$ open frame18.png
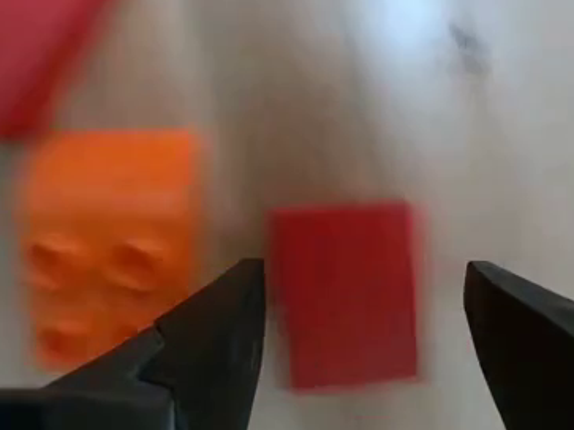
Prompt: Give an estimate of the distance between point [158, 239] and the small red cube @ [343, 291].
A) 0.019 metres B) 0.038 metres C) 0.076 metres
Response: B

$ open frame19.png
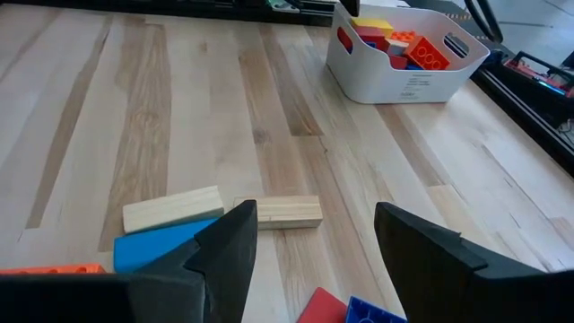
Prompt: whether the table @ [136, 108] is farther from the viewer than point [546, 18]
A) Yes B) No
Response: B

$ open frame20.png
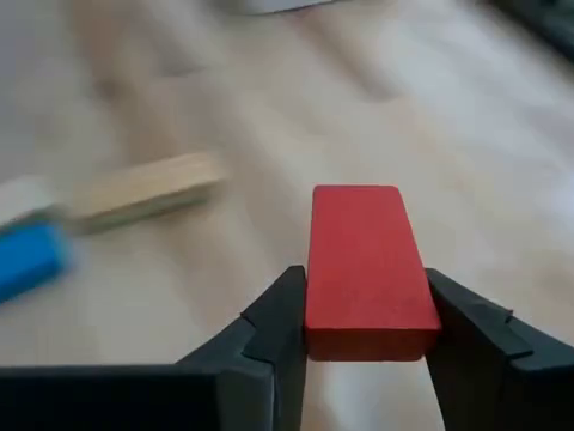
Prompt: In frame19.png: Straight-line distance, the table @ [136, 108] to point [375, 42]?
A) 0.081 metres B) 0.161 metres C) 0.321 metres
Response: C

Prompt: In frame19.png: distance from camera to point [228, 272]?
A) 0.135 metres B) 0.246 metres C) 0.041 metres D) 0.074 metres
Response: D

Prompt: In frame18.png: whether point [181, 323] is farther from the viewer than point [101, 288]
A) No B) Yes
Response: A

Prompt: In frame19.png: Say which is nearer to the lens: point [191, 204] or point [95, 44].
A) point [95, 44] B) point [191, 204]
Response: B

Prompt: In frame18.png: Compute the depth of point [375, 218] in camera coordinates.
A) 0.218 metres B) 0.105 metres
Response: B

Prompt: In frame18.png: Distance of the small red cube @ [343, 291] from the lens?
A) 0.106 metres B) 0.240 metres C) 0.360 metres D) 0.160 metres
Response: A

